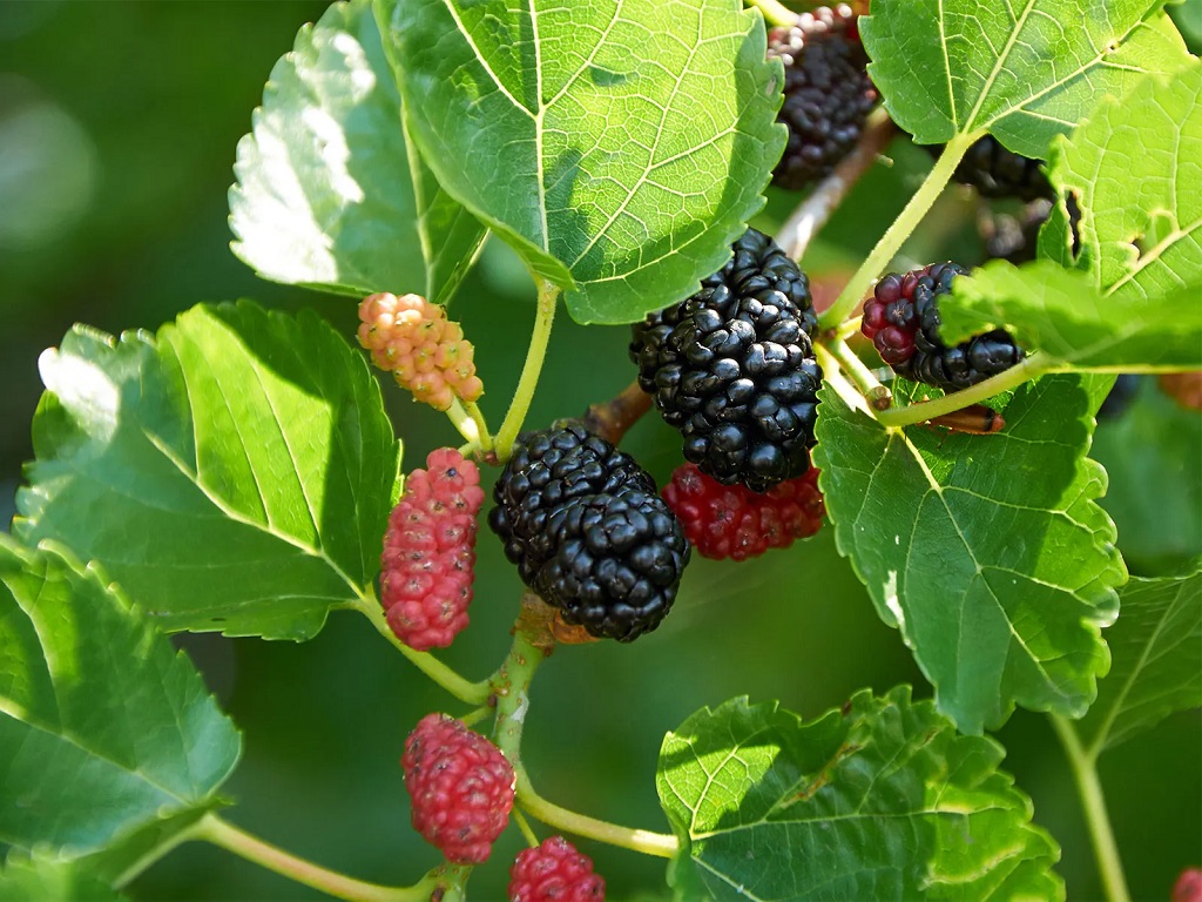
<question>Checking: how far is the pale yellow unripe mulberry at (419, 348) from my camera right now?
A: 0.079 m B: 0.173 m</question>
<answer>B</answer>
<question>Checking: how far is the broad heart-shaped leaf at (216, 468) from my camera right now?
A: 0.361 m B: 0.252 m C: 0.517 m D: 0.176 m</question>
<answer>D</answer>
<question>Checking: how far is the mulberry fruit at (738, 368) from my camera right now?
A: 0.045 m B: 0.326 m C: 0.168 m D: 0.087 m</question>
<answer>C</answer>
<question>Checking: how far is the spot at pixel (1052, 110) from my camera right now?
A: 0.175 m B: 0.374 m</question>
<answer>A</answer>
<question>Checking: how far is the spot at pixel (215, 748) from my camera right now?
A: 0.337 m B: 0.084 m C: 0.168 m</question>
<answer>C</answer>
